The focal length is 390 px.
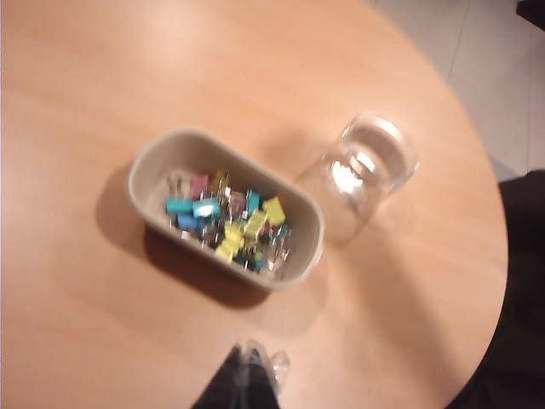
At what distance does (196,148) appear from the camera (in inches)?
15.21

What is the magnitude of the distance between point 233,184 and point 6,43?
0.280 m

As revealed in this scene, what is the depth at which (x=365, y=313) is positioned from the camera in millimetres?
418

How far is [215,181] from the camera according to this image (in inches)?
15.89

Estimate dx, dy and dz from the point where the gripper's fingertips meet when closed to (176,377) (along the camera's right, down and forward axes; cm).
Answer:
(-7.6, 10.4, 22.7)

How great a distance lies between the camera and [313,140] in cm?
51.4

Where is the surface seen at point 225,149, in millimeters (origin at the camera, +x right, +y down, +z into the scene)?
(-54, -56, 385)

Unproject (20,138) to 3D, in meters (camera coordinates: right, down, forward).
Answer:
(-0.245, -0.063, 0.366)

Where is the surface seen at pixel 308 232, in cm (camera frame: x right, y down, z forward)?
(2.9, 2.7, 39.1)

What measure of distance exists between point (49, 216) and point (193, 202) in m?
0.125

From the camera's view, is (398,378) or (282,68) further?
(282,68)

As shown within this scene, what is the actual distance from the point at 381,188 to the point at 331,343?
22.4 cm

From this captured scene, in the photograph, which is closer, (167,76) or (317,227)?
(317,227)

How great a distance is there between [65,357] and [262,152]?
0.288m

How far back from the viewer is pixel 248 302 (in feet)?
1.229

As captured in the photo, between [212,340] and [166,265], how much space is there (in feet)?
0.265

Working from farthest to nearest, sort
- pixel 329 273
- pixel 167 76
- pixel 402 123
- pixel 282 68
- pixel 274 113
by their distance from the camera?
1. pixel 402 123
2. pixel 282 68
3. pixel 274 113
4. pixel 167 76
5. pixel 329 273

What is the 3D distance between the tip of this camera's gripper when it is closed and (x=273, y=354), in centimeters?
28.4

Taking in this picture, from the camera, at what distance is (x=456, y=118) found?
67.2 cm

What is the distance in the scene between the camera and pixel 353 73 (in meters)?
0.618

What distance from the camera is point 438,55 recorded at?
92.03 inches

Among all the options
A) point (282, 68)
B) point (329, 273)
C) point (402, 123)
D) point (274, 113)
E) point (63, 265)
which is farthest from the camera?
point (402, 123)

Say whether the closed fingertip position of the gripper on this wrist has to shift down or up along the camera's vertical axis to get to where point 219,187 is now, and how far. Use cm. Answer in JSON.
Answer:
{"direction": "up", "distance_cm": 5.6}

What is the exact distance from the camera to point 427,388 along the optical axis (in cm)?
40.2

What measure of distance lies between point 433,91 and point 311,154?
1.063ft

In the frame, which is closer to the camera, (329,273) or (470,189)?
(329,273)

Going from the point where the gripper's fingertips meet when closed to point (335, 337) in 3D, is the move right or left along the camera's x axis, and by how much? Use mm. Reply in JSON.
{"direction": "right", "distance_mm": 66}
